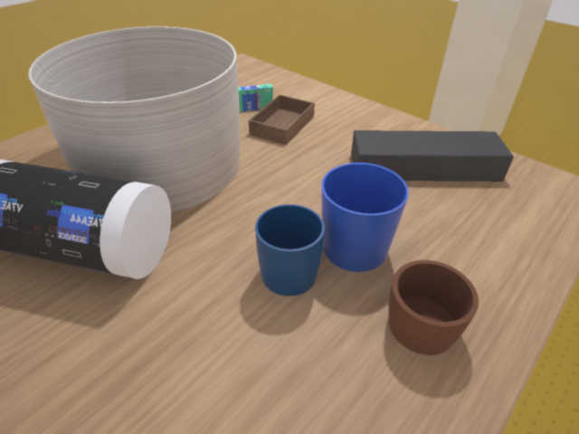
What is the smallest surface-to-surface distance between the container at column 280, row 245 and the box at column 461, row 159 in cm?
11.4
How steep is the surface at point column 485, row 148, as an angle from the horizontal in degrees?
0
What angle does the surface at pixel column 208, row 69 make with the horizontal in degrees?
89
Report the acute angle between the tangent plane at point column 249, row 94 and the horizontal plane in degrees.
89
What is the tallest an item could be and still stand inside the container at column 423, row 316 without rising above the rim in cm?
3.2
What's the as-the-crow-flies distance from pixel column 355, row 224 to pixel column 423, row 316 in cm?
7.8
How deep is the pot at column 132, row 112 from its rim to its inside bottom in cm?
10.3
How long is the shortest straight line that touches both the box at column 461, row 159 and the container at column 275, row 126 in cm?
6.9
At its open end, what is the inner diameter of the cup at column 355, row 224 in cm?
5.9
